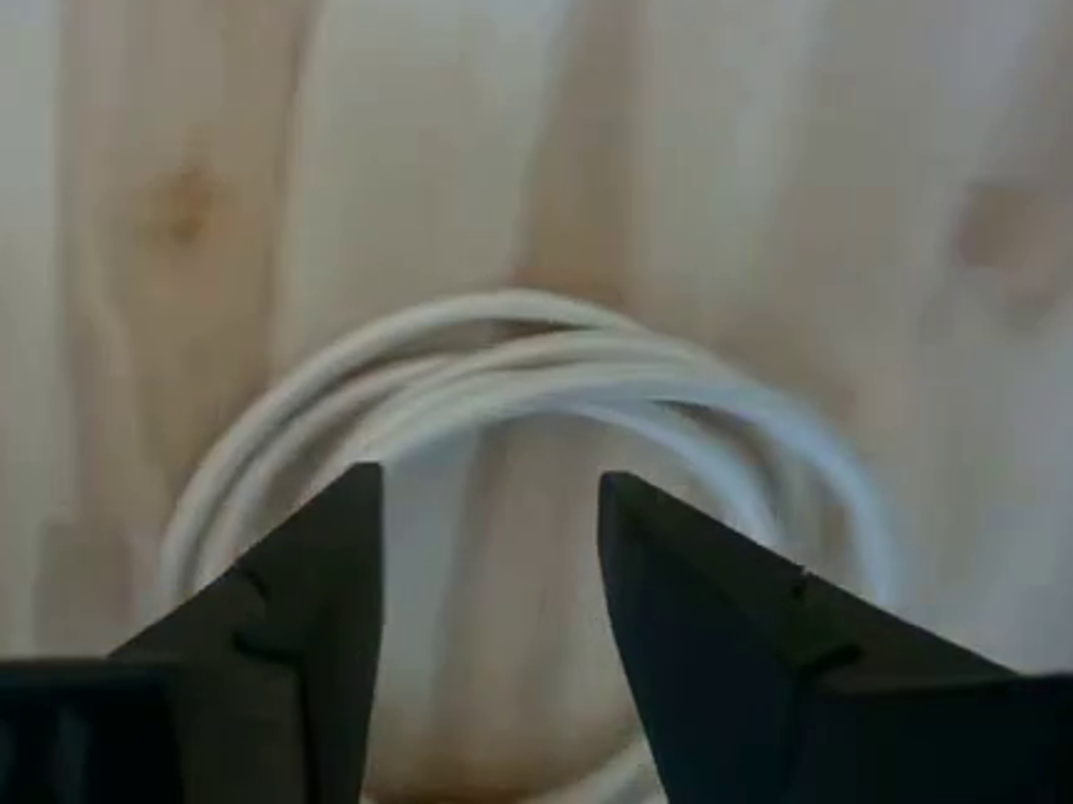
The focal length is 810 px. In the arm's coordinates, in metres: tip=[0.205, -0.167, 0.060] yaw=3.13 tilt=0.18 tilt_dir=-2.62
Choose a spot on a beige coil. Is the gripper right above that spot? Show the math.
Beige coil: pixel (543, 441)
Where the gripper would land: (439, 400)
Gap right in the picture ≈ 0.024 m
Gap up in the picture ≈ -0.013 m
Picture right, in the arm's axes = (cos(yaw), sin(yaw)) = (cos(3.13), sin(3.13)) = (-1.000, 0.012)
Picture up, in the arm's axes = (-sin(yaw), cos(yaw)) = (-0.012, -1.000)
Move = gap right · picture right + gap up · picture up = 0.024 · (-1.000, 0.012) + (-0.013) · (-0.012, -1.000) = (-0.024, 0.013) m
Goal = tip + move = (0.205, -0.167) + (-0.024, 0.013) = (0.181, -0.154) m
Distance to move = √((-0.024)² + 0.013²) = 0.027 m
Lined up (within 0.02 m)? 0.027 ≥ 0.02, so no
